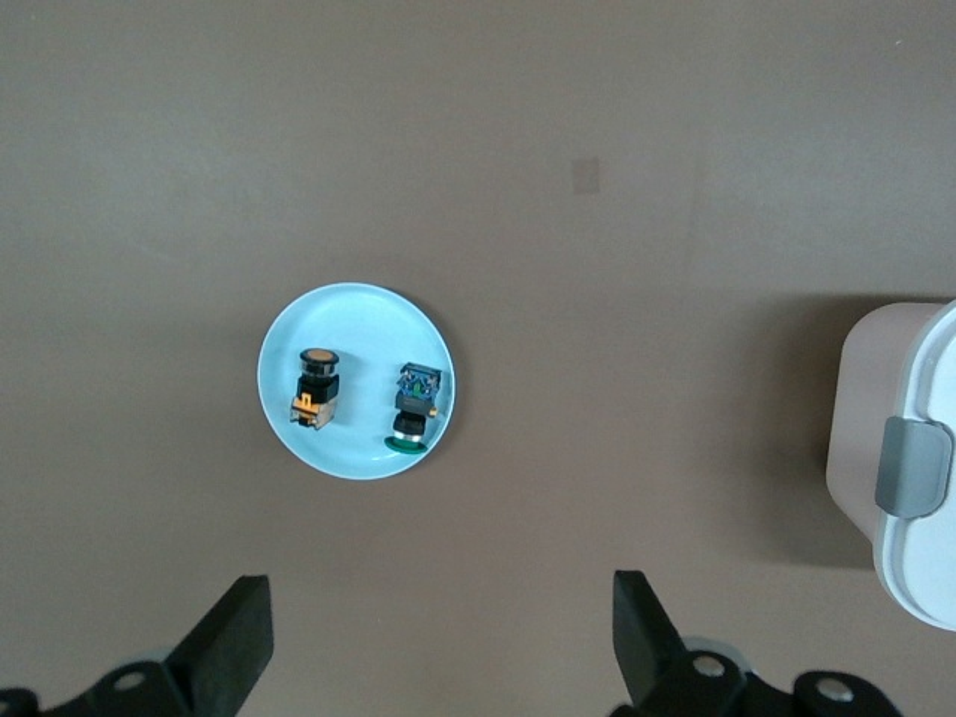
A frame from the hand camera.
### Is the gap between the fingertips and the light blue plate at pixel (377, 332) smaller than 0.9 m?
yes

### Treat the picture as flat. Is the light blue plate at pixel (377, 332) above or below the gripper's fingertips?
above

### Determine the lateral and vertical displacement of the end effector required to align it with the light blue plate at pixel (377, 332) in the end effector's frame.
left by 0.088 m; up by 0.060 m

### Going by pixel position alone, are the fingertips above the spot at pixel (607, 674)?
yes

